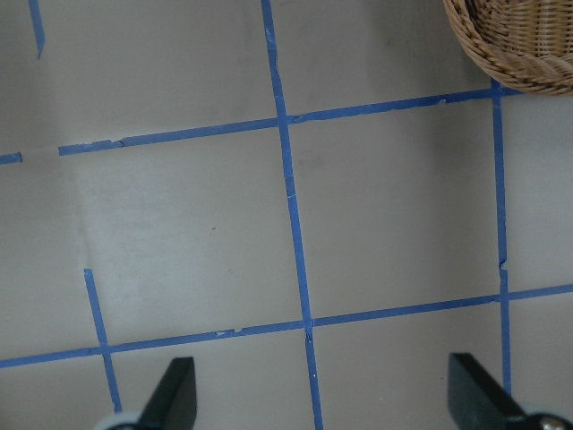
Prompt: Compute the lateral displacement of the wicker basket at (x=517, y=39) from the center of the fingertips. Round it.
Response: Right: 0.22 meters

Prompt: Looking at the wrist feed, should the fingers be moved up or down to point at the wicker basket at (x=517, y=39)?
Response: Up

Prompt: Robot, how far forward along the tool axis is the wicker basket at (x=517, y=39) from your fingertips? Round it.
Response: 0.30 meters

